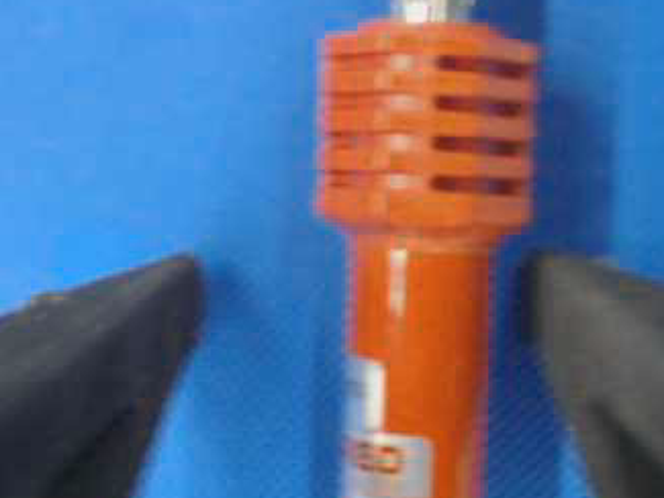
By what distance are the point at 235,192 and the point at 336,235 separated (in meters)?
0.013

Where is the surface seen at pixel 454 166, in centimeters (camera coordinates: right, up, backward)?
(1.4, 0.9, -14.6)

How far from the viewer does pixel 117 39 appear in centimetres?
16.2

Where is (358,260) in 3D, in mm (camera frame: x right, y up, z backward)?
(3, -1, -154)

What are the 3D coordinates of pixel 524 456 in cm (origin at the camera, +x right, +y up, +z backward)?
(2.3, -2.5, -15.8)

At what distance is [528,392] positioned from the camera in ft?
0.516

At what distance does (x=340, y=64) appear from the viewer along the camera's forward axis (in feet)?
0.504

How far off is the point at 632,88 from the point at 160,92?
2.25 inches

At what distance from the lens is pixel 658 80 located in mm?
159

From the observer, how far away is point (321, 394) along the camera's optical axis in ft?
0.523

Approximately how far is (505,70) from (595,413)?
0.042m

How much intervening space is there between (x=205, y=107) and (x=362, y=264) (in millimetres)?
28

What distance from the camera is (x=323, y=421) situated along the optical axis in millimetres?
159

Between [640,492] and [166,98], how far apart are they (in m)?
0.074

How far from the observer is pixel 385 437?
15.2 centimetres

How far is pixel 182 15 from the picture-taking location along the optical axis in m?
0.162

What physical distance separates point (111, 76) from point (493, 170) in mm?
48

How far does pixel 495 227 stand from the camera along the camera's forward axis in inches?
5.94
